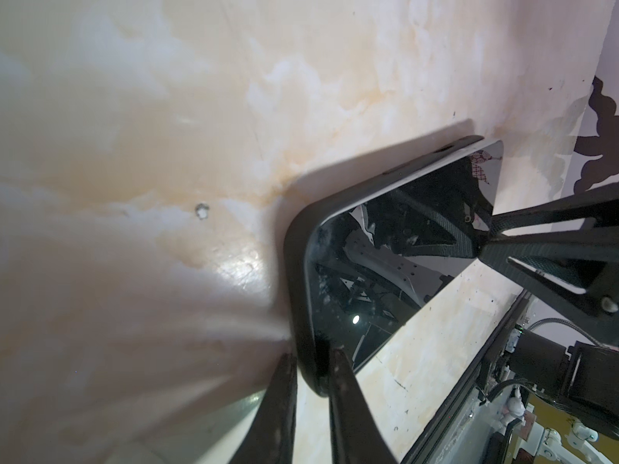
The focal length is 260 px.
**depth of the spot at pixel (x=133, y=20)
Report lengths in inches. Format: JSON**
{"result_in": 1.8}

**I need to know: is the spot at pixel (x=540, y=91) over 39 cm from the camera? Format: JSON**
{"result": false}

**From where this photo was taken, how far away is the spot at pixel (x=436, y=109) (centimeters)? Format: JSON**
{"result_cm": 12.3}

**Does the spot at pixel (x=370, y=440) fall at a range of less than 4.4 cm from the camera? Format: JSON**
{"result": false}

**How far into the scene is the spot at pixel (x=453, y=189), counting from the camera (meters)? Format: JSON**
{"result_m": 0.125}

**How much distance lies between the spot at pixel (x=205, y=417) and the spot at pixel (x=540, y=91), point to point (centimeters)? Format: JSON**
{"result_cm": 34.2}

